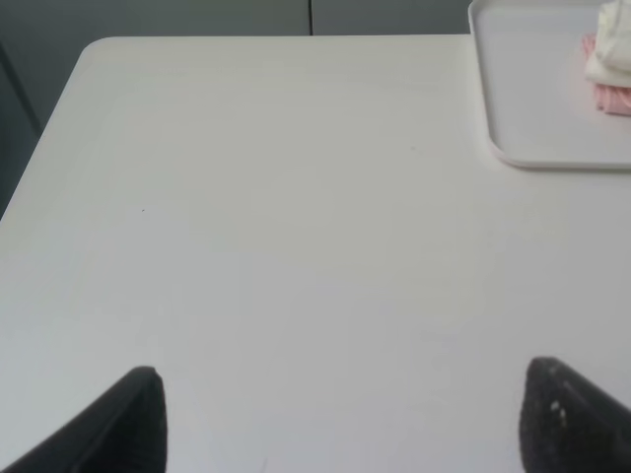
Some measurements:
[request] Between the point at x=73, y=80 and the point at x=273, y=261, which is nearer the lens?
[reply] The point at x=273, y=261 is closer.
[request] How far does the point at x=60, y=145 lie from the point of view of this shot?
[reply] Somewhere near 0.503 metres.
[request] What depth does the camera see the point at x=561, y=228 at?
[reply] Close to 0.442 metres.
[request] Please tell me the depth of the point at x=206, y=435 as seen from the camera.
[reply] 0.343 metres, roughly.
[request] Could you estimate how far the point at x=284, y=174 is from the camera?
[reply] 0.480 metres or so.
[request] Checking: how far is the point at x=387, y=256 from my camera right now?
[reply] 0.426 metres.
[request] From the point at x=273, y=261, how far is the point at x=387, y=256?
[reply] Just about 0.081 metres.
